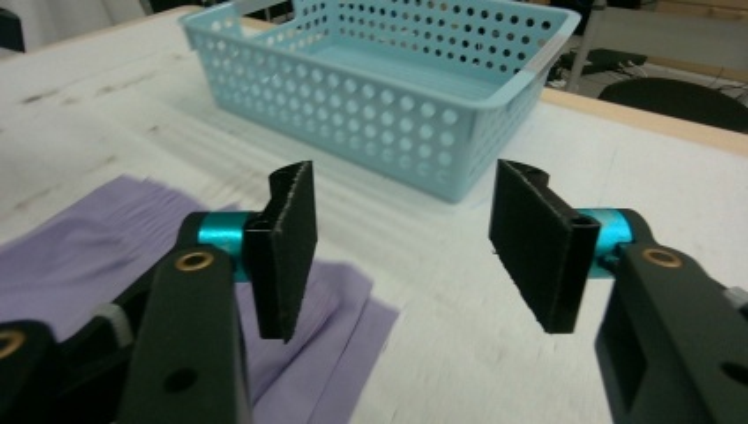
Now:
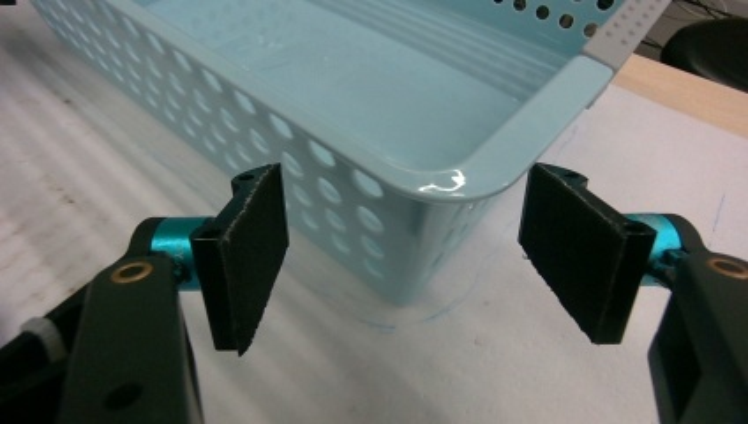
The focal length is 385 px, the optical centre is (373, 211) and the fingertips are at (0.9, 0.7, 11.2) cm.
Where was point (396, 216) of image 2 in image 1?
[459, 134]
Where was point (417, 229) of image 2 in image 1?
[471, 135]
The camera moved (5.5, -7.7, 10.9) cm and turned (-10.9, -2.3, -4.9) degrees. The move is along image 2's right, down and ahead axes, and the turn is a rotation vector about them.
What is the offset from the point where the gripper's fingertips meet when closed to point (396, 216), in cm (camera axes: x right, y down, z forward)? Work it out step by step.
In image 1: (459, 134)
Lens distortion: small
Without the rotation = (459, 134) rotated by (10.9, 2.3, 4.9) degrees = (491, 62)
Parallax in y = 62 - 216 = -154 px
Pixels from centre = 62 - 211 = -149 px
Depth = (focal length * move down - pixels from centre * move ahead) / parallax = (385 * (-7.7) - (-149) * 10.9) / (-154) = (-2964.5 - (-1624.1)) / (-154) = -1340.4 / (-154) = 8.7 cm
Right of the camera = (x - centre x) * depth / focal length = (396 - 373) * 8.7 / 385 = 0.5 cm
Down from the camera = (y - centre y) * depth / focal length = (216 - 211) * 8.7 / 385 = 0.1 cm
Offset = (right, down, depth) - fingertips = (0.5, 0.1, 8.7) - (0.9, 0.7, 11.2) = (-0.4, -0.6, -2.5) cm
Between the fingers? maybe
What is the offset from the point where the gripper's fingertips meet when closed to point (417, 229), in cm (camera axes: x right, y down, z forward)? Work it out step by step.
In image 1: (471, 135)
Lens distortion: small
Without the rotation = (471, 135) rotated by (10.9, 2.3, 4.9) degrees = (504, 64)
Parallax in y = 64 - 229 = -165 px
Pixels from centre = 64 - 211 = -147 px
Depth = (focal length * move down - pixels from centre * move ahead) / parallax = (385 * (-7.7) - (-147) * 10.9) / (-165) = (-2964.5 - (-1602.3)) / (-165) = -1362.2 / (-165) = 8.3 cm
Right of the camera = (x - centre x) * depth / focal length = (417 - 373) * 8.3 / 385 = 0.9 cm
Down from the camera = (y - centre y) * depth / focal length = (229 - 211) * 8.3 / 385 = 0.4 cm
Offset = (right, down, depth) - fingertips = (0.9, 0.4, 8.3) - (0.9, 0.7, 11.2) = (0.0, -0.3, -2.9) cm
Between the fingers? maybe
